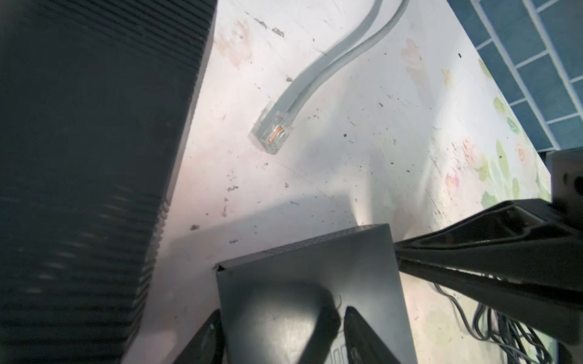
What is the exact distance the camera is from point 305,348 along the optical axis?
0.09 m

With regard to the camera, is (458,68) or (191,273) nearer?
(191,273)

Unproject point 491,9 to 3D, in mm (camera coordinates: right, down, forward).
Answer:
(320, -273, 317)

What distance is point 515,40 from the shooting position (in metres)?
0.33

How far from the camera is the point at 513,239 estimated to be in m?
0.10

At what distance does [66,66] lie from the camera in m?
0.07

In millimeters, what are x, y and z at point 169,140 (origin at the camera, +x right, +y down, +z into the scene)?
(-44, -21, 78)

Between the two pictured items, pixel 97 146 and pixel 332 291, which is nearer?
pixel 97 146

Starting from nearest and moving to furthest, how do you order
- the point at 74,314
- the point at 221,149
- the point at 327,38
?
the point at 74,314 < the point at 221,149 < the point at 327,38

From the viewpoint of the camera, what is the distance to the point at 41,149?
0.06 metres

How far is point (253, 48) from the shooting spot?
0.429 ft

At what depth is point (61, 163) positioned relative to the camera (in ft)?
0.21

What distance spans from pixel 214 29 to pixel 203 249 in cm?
11.6

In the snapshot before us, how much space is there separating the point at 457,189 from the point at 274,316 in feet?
0.79

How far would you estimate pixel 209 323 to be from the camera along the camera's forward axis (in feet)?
0.27

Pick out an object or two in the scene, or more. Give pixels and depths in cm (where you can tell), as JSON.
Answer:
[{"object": "clear connector", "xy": [272, 132]}, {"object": "switch", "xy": [299, 276], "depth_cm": 9.0}, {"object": "black ribbed box", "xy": [79, 158], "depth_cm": 6.6}]

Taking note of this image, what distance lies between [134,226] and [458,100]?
34.6 centimetres

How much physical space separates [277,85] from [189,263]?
0.11 meters
